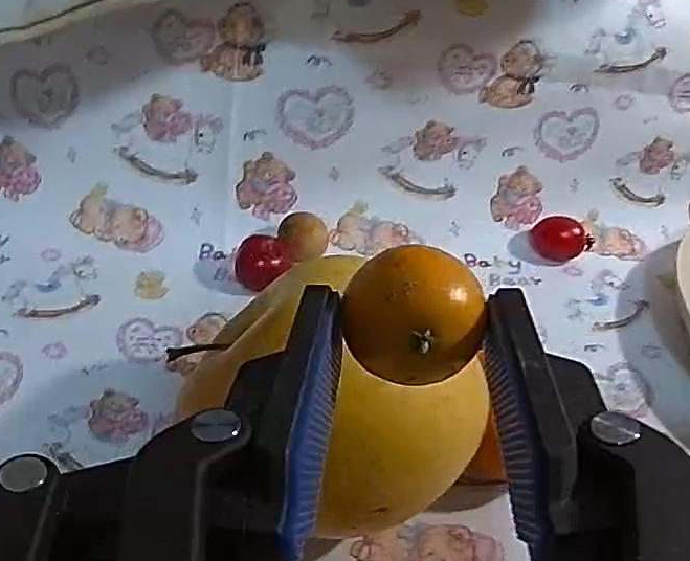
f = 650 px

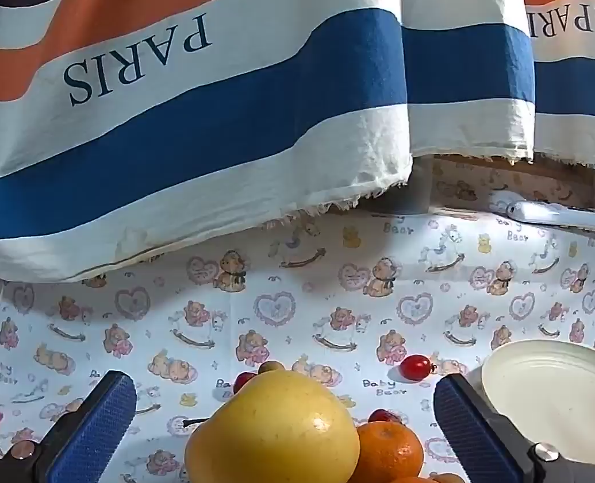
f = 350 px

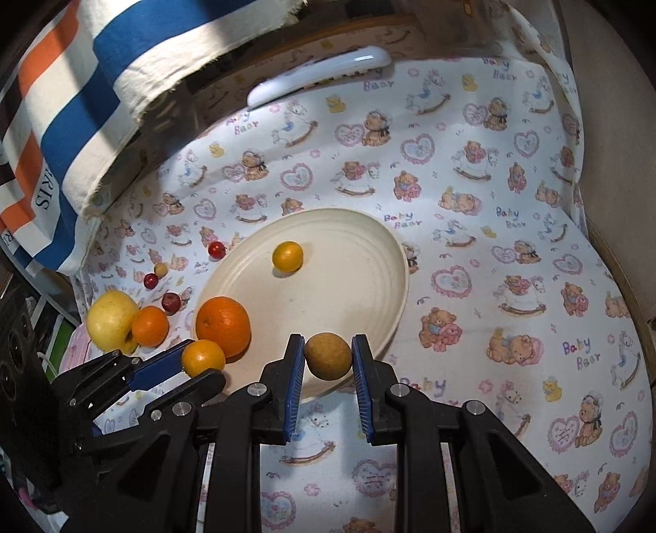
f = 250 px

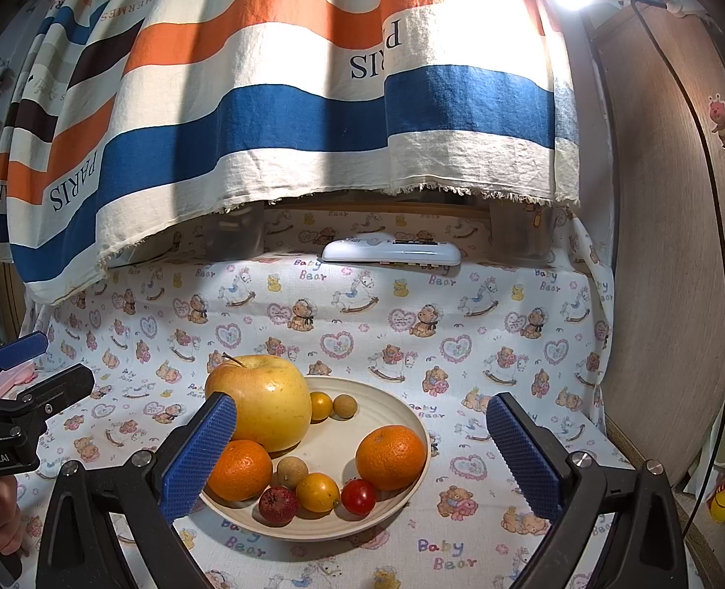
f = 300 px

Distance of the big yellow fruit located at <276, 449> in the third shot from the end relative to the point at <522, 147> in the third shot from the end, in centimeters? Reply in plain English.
The big yellow fruit located at <276, 449> in the third shot from the end lies at a distance from the point at <522, 147> in the third shot from the end of about 26.7 centimetres.

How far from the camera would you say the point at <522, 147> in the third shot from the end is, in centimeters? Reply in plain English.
The camera sees the point at <522, 147> in the third shot from the end at a depth of 23.0 centimetres.

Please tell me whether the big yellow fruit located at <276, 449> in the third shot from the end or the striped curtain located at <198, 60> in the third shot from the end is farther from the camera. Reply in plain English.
Looking at the big yellow fruit located at <276, 449> in the third shot from the end and the striped curtain located at <198, 60> in the third shot from the end, the one further back is the striped curtain.

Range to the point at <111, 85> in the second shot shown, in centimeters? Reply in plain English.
From the look of it, the point at <111, 85> in the second shot shown is 23.3 centimetres from the camera.

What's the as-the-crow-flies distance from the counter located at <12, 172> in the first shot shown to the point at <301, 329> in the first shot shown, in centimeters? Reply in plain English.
Between the counter located at <12, 172> in the first shot shown and the point at <301, 329> in the first shot shown, the distance is 25.4 centimetres.

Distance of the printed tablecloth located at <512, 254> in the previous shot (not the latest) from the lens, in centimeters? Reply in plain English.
The distance between the lens and the printed tablecloth located at <512, 254> in the previous shot (not the latest) is 19.4 centimetres.

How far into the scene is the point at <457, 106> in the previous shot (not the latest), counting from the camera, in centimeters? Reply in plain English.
From the lens, the point at <457, 106> in the previous shot (not the latest) is about 17.8 centimetres away.

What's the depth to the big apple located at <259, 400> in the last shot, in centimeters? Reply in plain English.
Looking through the camera, the big apple located at <259, 400> in the last shot is about 20.1 centimetres away.

